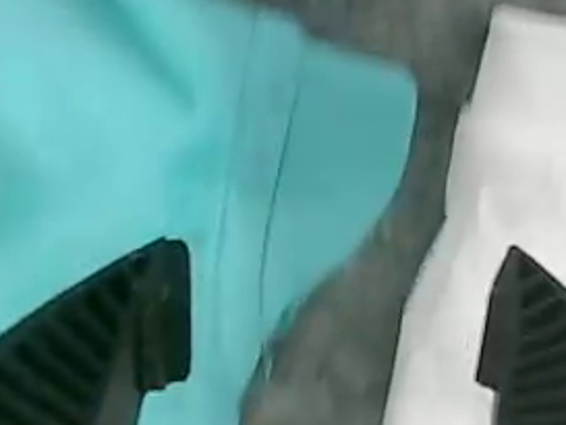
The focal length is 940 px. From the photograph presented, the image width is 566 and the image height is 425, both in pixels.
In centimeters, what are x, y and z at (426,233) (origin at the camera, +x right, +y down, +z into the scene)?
(2.8, 0.4, 18.7)

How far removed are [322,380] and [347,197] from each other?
1.56 inches

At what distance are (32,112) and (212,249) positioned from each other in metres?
0.042

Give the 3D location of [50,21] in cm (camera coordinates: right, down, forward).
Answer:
(-4.0, -3.3, 15.7)

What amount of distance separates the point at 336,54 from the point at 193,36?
0.027m

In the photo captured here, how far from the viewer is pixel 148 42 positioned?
16.1 cm

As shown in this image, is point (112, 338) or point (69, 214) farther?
point (69, 214)

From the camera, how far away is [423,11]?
17.1 centimetres

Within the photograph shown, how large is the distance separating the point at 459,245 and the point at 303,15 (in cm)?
5.3

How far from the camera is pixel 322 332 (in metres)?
0.191

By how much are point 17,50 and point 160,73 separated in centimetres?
2.5

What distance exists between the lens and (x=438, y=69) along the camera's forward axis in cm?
17.5

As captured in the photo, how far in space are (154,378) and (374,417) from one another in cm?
8.6

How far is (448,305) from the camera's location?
185 mm

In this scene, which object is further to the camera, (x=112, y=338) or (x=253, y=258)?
(x=253, y=258)

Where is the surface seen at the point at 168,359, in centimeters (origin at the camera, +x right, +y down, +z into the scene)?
(-1.5, 1.9, 12.5)

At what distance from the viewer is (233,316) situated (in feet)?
0.605

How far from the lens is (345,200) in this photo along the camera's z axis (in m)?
0.177

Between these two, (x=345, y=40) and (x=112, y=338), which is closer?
(x=112, y=338)

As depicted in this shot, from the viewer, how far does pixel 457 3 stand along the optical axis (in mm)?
172

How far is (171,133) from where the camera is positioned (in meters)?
0.166
